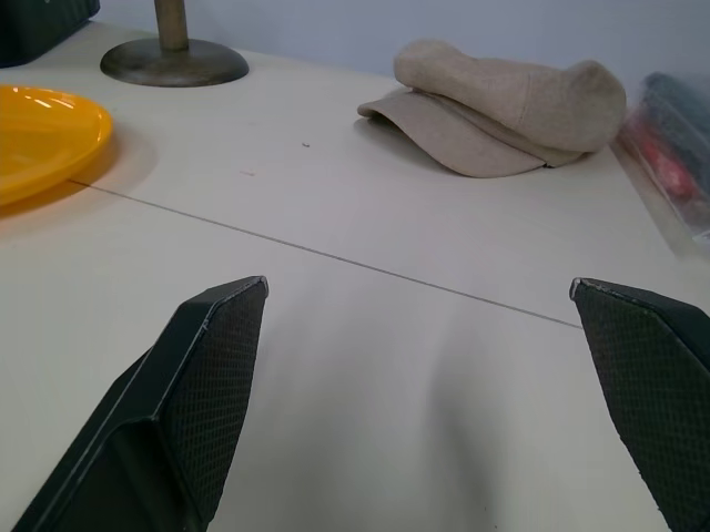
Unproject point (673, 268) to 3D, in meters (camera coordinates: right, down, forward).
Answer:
(0.222, 0.003, 0.297)

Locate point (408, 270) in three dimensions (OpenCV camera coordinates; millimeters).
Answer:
(34, 3, 255)

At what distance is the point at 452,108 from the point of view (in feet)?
1.278

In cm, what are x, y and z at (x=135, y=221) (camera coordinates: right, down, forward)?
(-13.1, -2.7, 26.7)

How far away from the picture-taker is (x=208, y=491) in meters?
0.068

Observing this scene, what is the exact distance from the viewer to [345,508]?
0.144m

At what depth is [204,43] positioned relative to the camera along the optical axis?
52.7 centimetres

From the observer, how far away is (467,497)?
154 mm

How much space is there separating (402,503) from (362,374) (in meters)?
0.058

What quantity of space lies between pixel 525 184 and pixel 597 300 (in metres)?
0.306

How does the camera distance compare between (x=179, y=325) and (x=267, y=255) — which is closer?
(x=179, y=325)

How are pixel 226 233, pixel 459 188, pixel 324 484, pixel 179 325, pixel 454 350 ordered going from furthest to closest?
pixel 459 188 → pixel 226 233 → pixel 454 350 → pixel 324 484 → pixel 179 325

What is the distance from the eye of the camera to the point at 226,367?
0.250 feet

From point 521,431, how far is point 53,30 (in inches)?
25.35

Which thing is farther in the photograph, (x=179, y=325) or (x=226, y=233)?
(x=226, y=233)

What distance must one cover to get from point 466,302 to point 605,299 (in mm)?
155

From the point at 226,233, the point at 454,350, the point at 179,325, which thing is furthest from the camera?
the point at 226,233

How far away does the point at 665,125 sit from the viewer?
40.2 cm

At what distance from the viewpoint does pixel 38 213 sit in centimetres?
25.9

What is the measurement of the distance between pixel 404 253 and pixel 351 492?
15.0 cm

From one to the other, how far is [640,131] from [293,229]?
1.176ft

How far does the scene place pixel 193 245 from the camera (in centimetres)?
25.6

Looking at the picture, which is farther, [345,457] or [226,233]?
[226,233]
